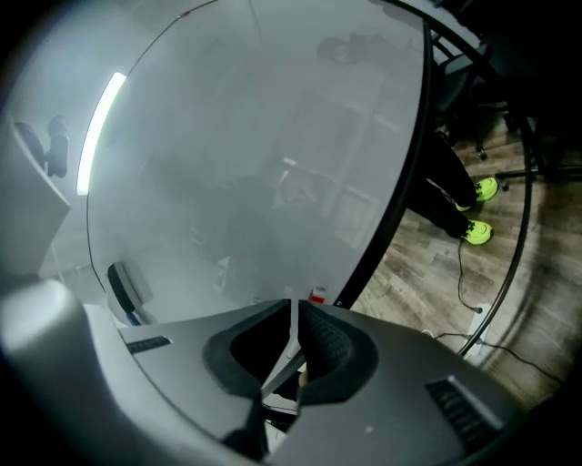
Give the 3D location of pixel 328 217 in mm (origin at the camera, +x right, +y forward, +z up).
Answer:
(32, 120, 14)

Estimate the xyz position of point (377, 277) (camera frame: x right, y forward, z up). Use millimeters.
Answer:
(886, 1264, -466)

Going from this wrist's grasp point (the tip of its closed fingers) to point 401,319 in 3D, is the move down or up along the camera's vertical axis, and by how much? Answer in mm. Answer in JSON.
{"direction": "down", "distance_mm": 576}

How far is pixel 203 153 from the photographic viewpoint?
126 millimetres

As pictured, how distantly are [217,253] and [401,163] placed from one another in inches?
8.24

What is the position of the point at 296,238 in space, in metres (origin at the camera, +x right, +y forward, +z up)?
(0.003, 0.126, -0.005)

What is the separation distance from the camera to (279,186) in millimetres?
121

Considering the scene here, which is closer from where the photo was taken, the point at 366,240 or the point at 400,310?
the point at 366,240

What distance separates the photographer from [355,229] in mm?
118

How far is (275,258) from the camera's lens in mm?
132

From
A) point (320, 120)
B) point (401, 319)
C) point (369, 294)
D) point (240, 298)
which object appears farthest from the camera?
point (369, 294)

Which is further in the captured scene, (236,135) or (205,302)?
(205,302)

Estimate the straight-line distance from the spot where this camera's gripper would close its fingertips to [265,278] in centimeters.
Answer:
3.7

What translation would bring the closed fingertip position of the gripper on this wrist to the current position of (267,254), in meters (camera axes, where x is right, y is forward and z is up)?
(-0.018, 0.026, 0.032)

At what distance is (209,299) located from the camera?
152mm

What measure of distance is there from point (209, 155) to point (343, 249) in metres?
0.171

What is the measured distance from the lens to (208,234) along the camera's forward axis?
138 mm

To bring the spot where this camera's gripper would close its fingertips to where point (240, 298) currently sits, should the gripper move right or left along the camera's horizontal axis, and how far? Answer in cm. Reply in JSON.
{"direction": "left", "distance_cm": 5.4}

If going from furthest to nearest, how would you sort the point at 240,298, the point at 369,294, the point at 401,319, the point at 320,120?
the point at 369,294
the point at 401,319
the point at 240,298
the point at 320,120

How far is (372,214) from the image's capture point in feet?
0.374

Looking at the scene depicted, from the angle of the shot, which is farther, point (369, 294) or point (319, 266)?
point (369, 294)

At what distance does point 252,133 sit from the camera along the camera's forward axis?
0.385 feet

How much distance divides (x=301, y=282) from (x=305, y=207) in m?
0.072

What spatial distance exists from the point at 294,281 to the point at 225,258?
0.078m

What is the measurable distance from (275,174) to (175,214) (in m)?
0.138

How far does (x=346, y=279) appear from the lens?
12.5 centimetres

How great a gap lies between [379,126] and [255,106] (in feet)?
0.422
